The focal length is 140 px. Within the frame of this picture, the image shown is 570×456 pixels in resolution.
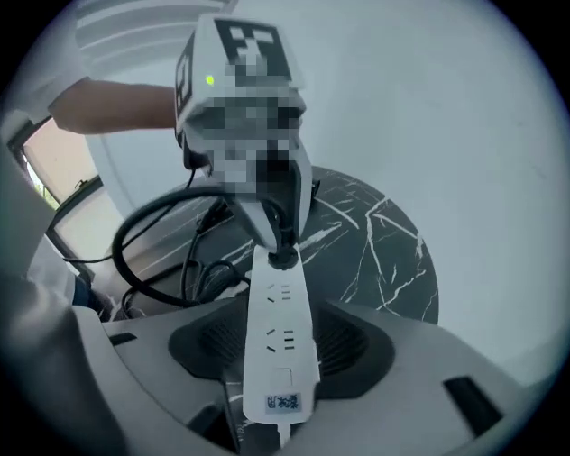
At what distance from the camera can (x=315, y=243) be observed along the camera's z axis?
0.209m

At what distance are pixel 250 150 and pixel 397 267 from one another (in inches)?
9.38

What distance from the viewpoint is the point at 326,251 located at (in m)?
0.196

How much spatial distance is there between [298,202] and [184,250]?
214mm

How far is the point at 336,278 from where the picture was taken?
163 mm

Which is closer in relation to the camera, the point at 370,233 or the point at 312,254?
the point at 312,254

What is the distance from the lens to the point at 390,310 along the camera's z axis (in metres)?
0.122

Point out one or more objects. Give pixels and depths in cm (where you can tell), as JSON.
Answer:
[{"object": "long white plastic power strip", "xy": [276, 304]}, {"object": "small round black plug", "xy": [281, 259], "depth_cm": 14.0}]

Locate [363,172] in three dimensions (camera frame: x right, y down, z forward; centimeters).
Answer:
(28.0, -20.1, 43.2)

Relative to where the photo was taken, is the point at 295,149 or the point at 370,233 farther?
the point at 370,233

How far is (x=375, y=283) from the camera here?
0.151 m

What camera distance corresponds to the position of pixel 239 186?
0.311 feet

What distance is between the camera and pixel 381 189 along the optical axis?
1.353 ft

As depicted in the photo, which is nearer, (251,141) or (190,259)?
(251,141)

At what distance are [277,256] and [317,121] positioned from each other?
1.867 feet

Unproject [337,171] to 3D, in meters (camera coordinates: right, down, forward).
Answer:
(0.202, -0.217, 0.481)

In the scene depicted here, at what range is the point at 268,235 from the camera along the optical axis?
0.115 metres

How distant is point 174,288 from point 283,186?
0.202 metres
